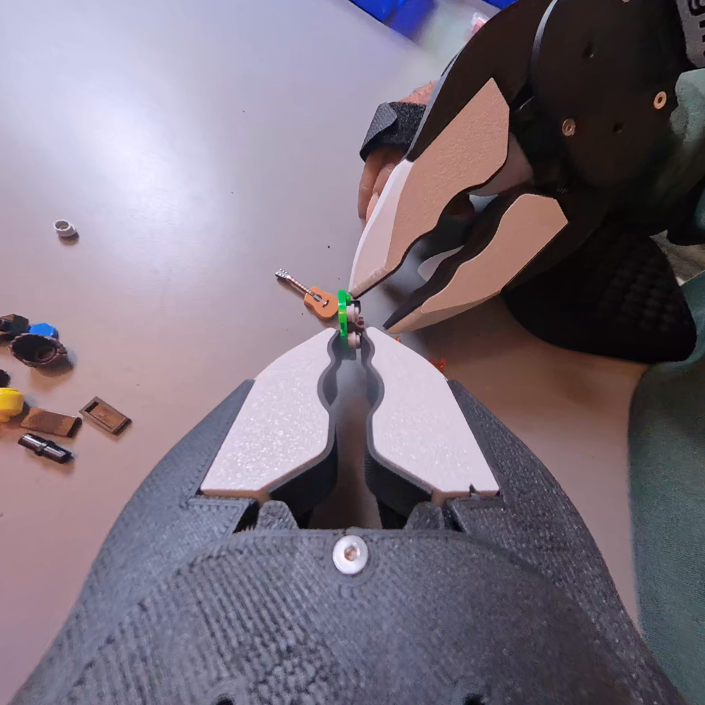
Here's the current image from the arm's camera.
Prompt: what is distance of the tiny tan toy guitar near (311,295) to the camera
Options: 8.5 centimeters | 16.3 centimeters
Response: 16.3 centimeters

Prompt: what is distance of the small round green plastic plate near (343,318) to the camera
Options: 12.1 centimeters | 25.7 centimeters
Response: 12.1 centimeters

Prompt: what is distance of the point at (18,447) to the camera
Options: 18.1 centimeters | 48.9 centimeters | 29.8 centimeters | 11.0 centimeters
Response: 11.0 centimeters

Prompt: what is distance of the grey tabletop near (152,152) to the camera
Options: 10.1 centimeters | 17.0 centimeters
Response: 17.0 centimeters

